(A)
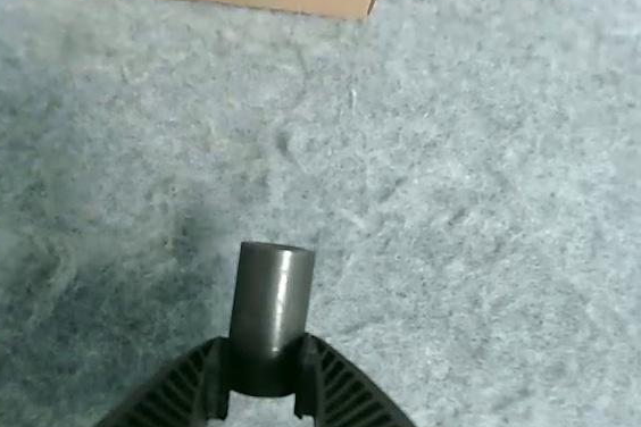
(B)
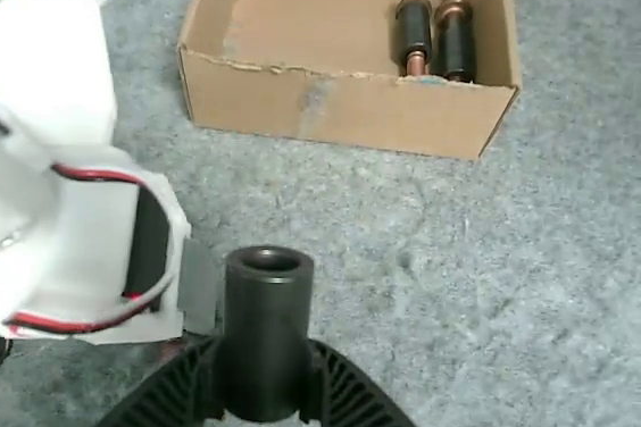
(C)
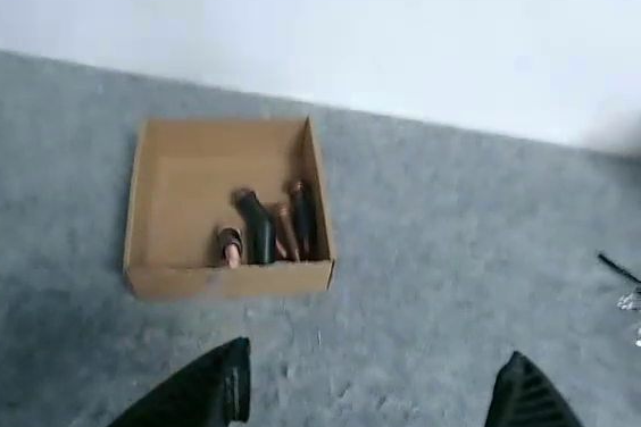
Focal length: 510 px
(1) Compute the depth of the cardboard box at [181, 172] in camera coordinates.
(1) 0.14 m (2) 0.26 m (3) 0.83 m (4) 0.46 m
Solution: (4)
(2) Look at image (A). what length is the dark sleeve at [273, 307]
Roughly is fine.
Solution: 0.04 m.
